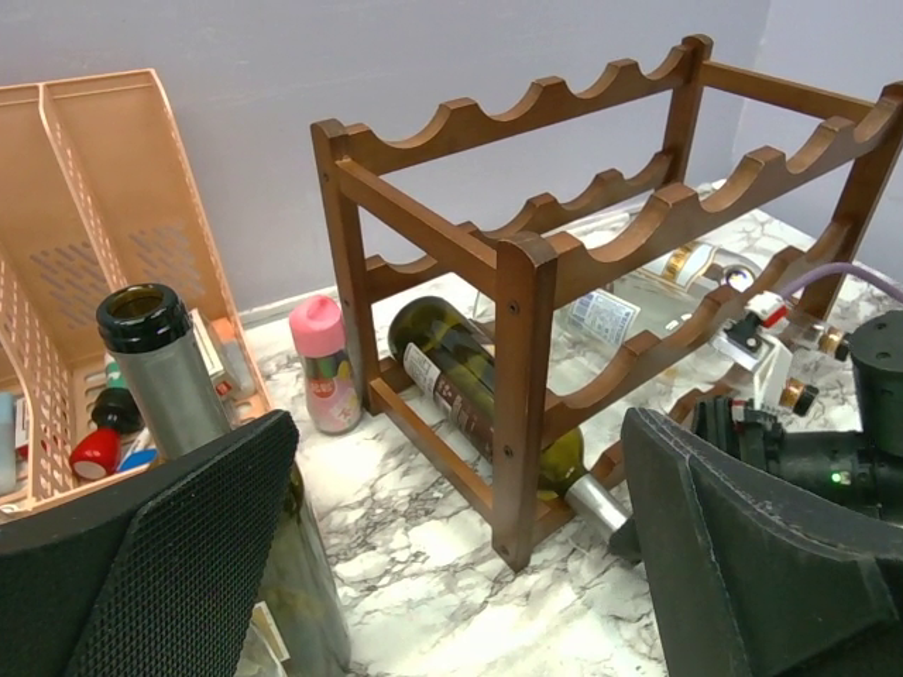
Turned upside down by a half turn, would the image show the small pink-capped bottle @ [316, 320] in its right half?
Yes.
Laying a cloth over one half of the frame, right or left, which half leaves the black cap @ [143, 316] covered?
Left.
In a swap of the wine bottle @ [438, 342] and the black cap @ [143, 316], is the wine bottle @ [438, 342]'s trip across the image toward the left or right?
Left.
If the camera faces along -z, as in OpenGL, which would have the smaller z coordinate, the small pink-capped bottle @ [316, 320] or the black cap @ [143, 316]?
The small pink-capped bottle.
